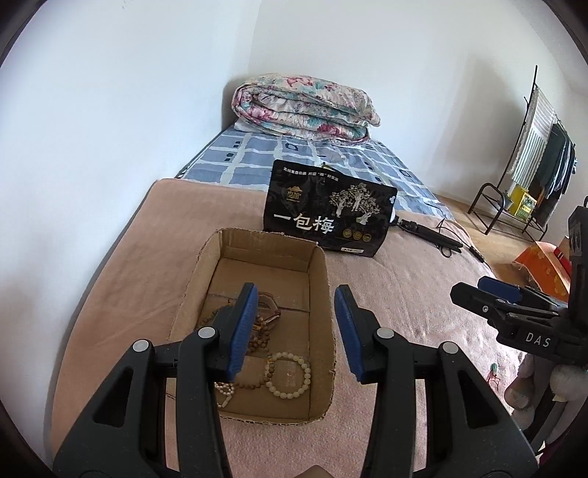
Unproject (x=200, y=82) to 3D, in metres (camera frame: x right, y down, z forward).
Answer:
(-0.313, -0.497, 0.588)

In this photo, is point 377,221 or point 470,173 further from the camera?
point 470,173

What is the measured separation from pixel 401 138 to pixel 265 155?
49.58 inches

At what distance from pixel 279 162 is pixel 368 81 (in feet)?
4.535

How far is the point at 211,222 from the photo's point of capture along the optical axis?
17.21 inches

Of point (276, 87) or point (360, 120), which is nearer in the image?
point (276, 87)

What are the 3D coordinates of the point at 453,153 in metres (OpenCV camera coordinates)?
(1.412, -0.696, 1.562)

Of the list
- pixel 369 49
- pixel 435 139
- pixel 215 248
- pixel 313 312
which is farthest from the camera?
pixel 435 139

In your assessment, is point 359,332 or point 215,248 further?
point 215,248

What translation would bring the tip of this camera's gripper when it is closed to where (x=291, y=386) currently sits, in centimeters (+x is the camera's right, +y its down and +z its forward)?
(-0.4, 14.9, 9.2)

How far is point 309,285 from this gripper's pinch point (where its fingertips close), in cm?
22.7

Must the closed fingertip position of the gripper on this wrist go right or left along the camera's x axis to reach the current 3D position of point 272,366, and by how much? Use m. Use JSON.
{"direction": "left", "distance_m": 0.027}

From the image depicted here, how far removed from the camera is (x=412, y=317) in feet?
1.113

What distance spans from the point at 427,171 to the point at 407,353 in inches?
81.05

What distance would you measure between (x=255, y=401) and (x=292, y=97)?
3.625ft

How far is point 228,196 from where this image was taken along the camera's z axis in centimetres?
51.1

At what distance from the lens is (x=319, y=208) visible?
15.93 inches

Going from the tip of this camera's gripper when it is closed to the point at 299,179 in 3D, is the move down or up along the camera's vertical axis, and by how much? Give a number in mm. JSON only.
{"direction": "up", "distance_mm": 125}

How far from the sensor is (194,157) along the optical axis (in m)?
0.731

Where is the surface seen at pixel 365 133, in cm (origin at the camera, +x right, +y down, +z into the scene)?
(37.3, -51.3, 107.0)

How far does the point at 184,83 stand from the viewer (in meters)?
0.483

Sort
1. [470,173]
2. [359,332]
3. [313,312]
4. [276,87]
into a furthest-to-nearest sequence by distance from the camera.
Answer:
1. [470,173]
2. [276,87]
3. [313,312]
4. [359,332]

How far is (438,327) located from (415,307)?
0.065 m

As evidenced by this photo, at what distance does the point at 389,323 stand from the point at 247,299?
0.309 meters

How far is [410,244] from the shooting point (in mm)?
516

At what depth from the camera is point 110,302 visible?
245 millimetres

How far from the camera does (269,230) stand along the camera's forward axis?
16.72 inches
